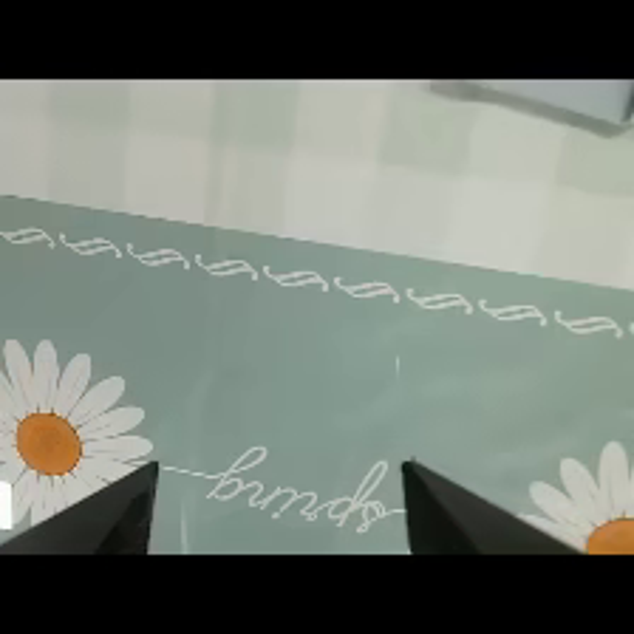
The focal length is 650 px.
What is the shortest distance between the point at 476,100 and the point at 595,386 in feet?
0.486

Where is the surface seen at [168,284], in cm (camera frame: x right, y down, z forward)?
(-5.5, -3.5, 33.6)

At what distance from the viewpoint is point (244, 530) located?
367 millimetres

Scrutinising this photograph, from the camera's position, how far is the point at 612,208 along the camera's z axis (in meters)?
0.295

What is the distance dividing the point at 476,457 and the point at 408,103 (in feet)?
0.583

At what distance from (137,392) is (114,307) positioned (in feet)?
0.158

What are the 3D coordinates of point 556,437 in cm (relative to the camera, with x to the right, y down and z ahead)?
(14.2, 4.3, 32.7)

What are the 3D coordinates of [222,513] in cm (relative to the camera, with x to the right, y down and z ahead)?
(-3.0, 9.1, 36.6)

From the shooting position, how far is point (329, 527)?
1.174ft

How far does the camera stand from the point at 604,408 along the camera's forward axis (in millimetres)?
320

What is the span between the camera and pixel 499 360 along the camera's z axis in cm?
32.2

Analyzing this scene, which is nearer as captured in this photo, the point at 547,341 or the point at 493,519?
the point at 493,519

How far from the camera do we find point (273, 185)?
31.2cm

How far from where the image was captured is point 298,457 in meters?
0.351

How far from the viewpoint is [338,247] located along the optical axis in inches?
12.49

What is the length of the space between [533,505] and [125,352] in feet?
0.752

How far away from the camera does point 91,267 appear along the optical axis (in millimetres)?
339

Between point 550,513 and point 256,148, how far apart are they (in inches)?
9.37

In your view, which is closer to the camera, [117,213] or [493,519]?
[493,519]

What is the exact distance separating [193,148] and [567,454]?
240 millimetres
